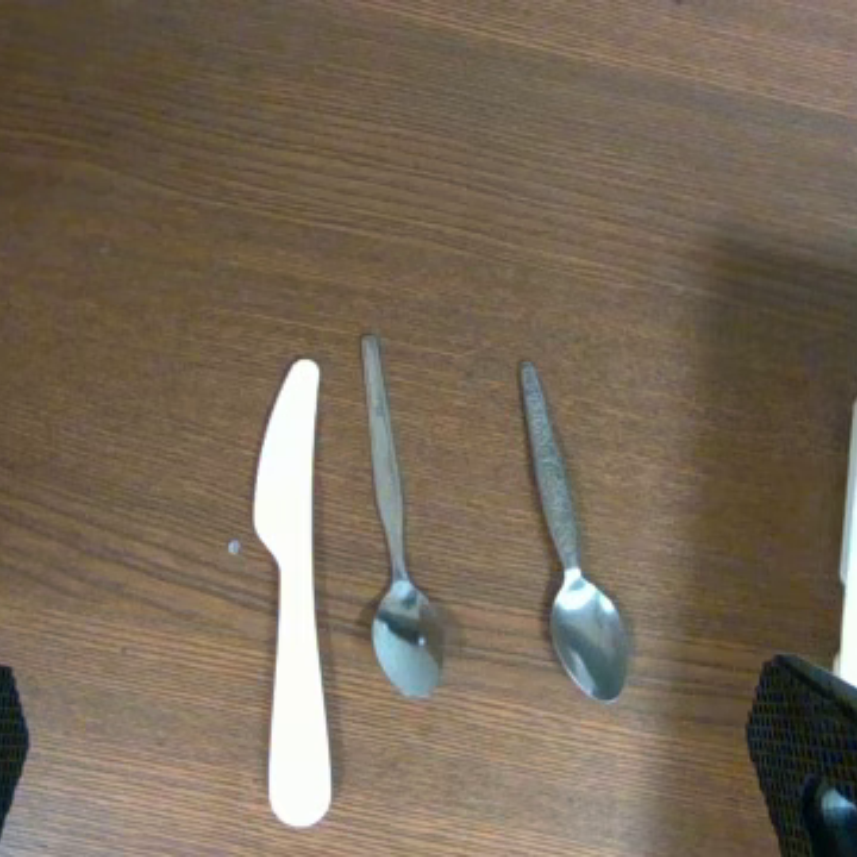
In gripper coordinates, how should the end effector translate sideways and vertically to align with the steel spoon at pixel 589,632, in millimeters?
The sideways and vertical offset from the gripper's axis to the steel spoon at pixel 589,632 is 76 millimeters right and 128 millimeters down.
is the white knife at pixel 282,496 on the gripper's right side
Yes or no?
No
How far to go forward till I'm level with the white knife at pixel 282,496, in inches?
The along-axis distance from the fingertips to the white knife at pixel 282,496 works out to 7.5 inches.
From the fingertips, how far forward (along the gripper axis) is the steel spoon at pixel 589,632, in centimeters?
Along the tool axis, the steel spoon at pixel 589,632 sits beyond the tool tip by 16.3 centimeters.
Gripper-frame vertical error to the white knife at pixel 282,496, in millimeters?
The up/down offset of the white knife at pixel 282,496 from the tool axis, in the tool frame, is 85 millimeters down.
